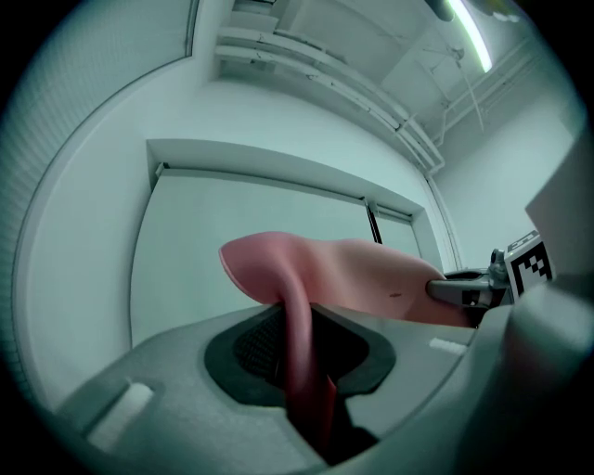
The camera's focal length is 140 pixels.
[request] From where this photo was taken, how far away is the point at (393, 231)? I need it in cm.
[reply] 106.6 centimeters
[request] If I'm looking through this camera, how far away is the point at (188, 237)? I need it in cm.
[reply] 46.5 centimeters
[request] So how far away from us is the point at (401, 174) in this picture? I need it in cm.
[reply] 117.0 centimeters
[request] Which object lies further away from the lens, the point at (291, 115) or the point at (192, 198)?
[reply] The point at (291, 115)
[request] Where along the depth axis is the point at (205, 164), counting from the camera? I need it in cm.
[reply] 56.3 centimeters
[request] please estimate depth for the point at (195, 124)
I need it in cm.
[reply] 47.0 centimeters
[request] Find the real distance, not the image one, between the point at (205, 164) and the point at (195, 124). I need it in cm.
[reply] 21.1 centimeters
